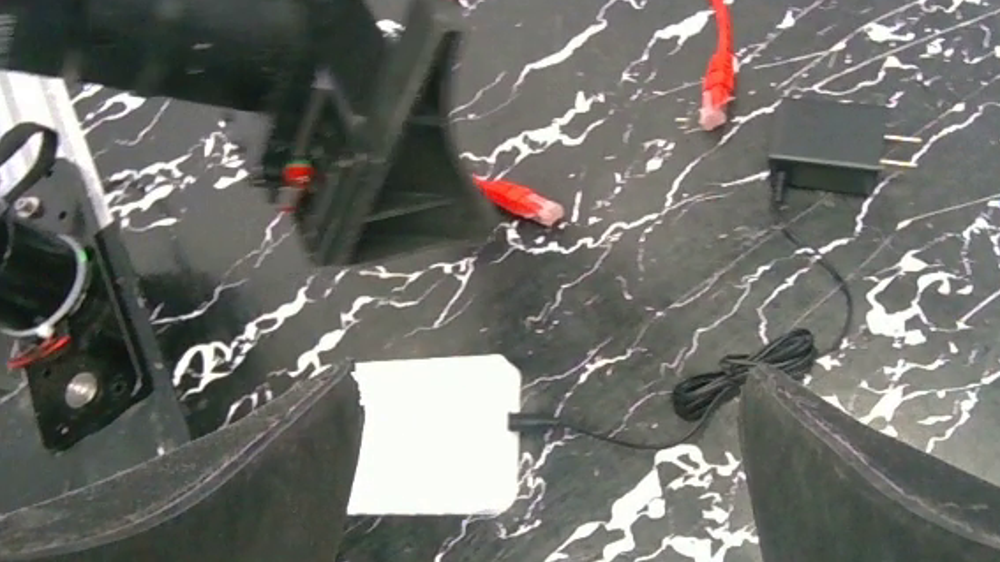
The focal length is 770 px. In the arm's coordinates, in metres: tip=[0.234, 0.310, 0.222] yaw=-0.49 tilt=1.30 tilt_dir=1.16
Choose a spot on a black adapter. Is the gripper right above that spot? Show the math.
Black adapter: pixel (829, 136)
Spot straight below the gripper: (666, 503)
Offset right in the picture ~ 0.089 m
Offset up in the picture ~ 0.153 m
Picture right, in the arm's axes = (cos(yaw), sin(yaw)) = (cos(-0.49), sin(-0.49)) = (0.882, -0.471)
Picture up, in the arm's axes = (-sin(yaw), cos(yaw)) = (0.471, 0.882)
Move = offset right * picture right + offset up * picture up = 0.089 * (0.882, -0.471) + 0.153 * (0.471, 0.882) = (0.151, 0.093) m
Goal = tip + move = (0.234, 0.310) + (0.151, 0.093) = (0.385, 0.403) m
Distance to move = sqrt(0.151**2 + 0.093**2) = 0.177 m
Lined up (within 0.02 m)? 0.177 >= 0.02, so no
